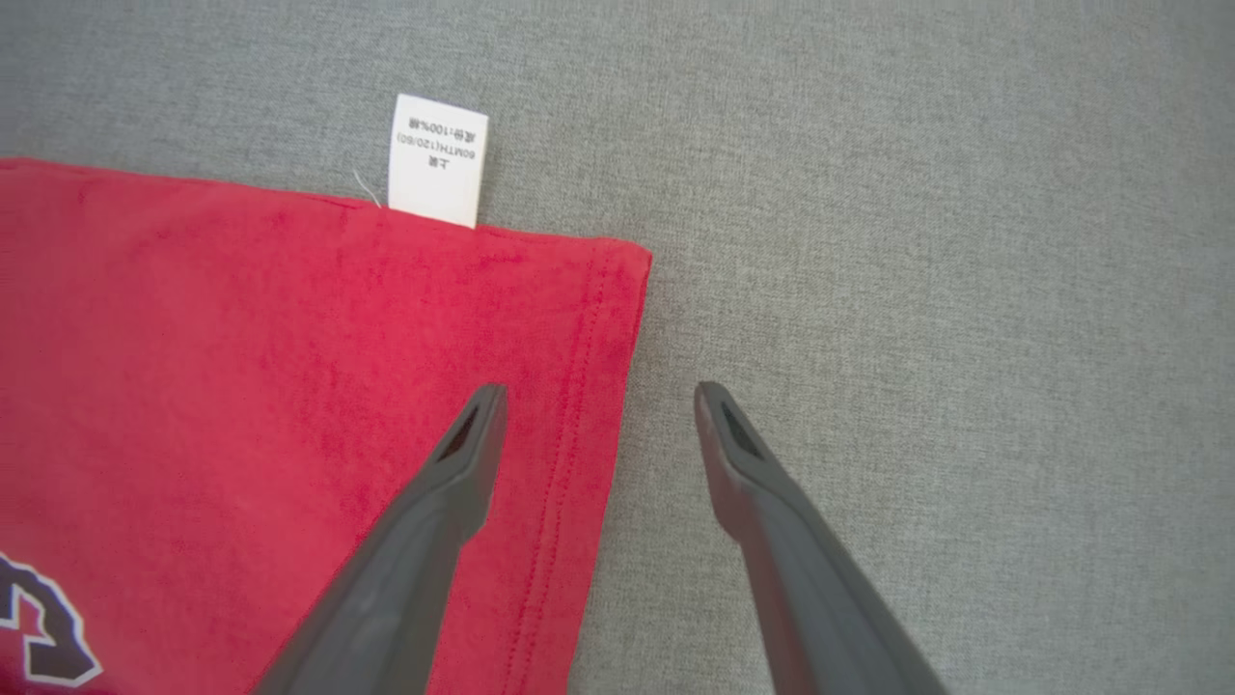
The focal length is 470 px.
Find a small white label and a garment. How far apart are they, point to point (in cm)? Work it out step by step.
Small white label: pixel (439, 131), depth ≈ 13.0 cm
Garment: pixel (259, 334), depth ≈ 13.6 cm
Difference in the image plane ≈ 7.9 cm
Depth difference = 13.6 − 13.0 = 0.6 cm
Total distance = √(difference in the image plane² + depth difference²) = √(7.9² + 0.6²) = 7.9 cm
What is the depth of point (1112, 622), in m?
0.15
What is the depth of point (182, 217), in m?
0.14
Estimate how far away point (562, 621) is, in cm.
13.4
